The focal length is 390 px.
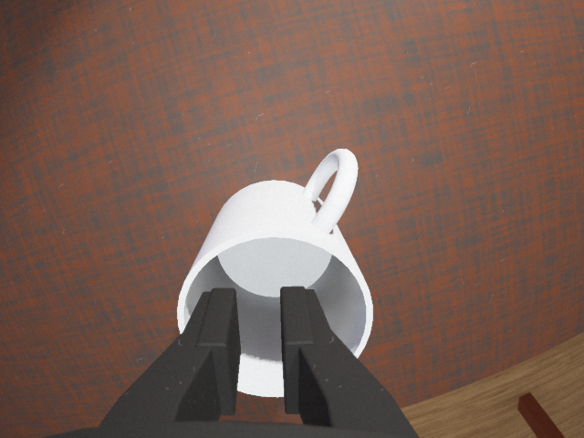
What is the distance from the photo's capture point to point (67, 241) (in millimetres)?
265

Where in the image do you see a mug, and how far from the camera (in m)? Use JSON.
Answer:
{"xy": [283, 266], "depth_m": 0.273}

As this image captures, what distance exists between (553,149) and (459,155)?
9.1 cm

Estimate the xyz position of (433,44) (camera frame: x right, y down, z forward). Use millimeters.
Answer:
(98, -120, 237)

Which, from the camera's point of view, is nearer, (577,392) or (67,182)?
(67,182)

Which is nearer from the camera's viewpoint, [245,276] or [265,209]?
[265,209]

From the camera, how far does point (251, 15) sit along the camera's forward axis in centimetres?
22.8

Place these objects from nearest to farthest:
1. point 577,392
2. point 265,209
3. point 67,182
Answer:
1. point 265,209
2. point 67,182
3. point 577,392

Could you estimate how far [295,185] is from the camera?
25.3 centimetres

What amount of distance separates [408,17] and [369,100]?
0.217 feet

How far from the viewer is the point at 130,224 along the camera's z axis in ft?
0.865

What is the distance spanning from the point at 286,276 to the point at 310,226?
0.112m

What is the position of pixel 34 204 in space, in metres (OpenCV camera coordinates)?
(-0.200, -0.011, 0.256)

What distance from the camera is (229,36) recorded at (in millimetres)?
231

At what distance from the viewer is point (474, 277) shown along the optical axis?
289mm

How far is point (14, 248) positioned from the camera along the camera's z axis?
26.5 centimetres

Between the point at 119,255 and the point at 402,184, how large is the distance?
213mm

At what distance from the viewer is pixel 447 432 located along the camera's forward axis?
55.57 inches
